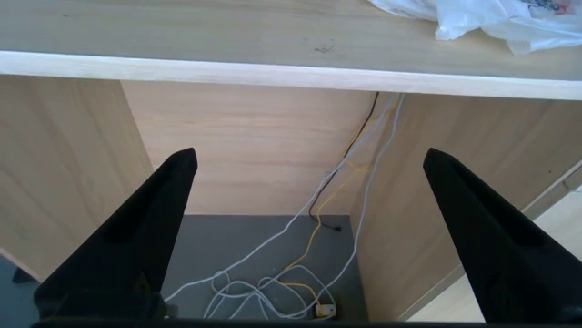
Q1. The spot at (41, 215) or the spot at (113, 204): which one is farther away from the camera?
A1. the spot at (113, 204)

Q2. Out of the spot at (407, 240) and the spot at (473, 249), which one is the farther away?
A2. Farther: the spot at (407, 240)

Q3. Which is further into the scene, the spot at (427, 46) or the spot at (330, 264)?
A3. That's the spot at (330, 264).

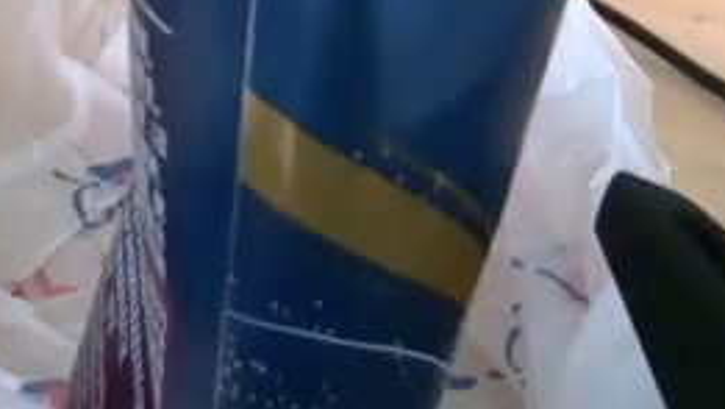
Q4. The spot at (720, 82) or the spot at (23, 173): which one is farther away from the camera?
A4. the spot at (720, 82)

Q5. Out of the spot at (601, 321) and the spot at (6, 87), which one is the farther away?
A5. Farther: the spot at (6, 87)

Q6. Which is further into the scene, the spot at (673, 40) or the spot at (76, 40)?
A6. That's the spot at (673, 40).

